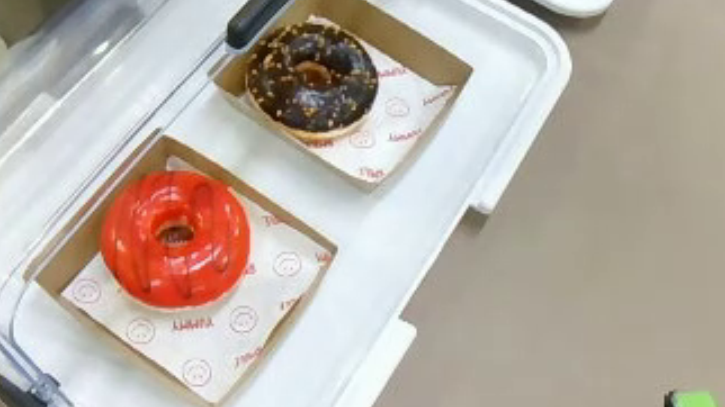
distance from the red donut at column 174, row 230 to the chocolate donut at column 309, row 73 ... 15.1 cm
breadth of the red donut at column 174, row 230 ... 9.0 cm
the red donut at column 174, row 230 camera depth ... 50.0 cm
